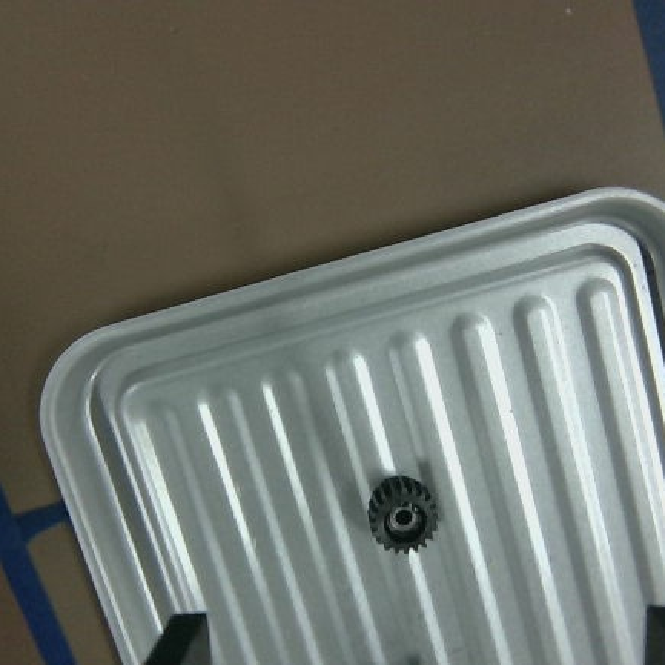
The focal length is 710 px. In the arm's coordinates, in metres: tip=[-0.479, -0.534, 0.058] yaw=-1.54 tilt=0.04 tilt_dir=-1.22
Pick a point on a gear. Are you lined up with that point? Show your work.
Gear: pixel (403, 515)
Going straight down, the gripper lands at: (403, 541)
Error right in the image ≈ 0.000 m
Error up in the image ≈ 0.006 m
Image right, in the arm's axes = (cos(yaw), sin(yaw)) = (cos(-1.54), sin(-1.54)) = (0.031, -1.000)
Image up, in the arm's axes = (-sin(yaw), cos(yaw)) = (1.000, 0.031)
Move = error right × image right + error up × image up = 0.000 × (0.031, -1.000) + 0.006 × (1.000, 0.031) = (0.006, 0.000) m
Goal = tip + move = (-0.479, -0.534) + (0.006, 0.000) = (-0.473, -0.534) m
Distance to move = √(0.006² + 0.000²) = 0.006 m
Lined up (within 0.02 m)? 0.006 < 0.02, so yes
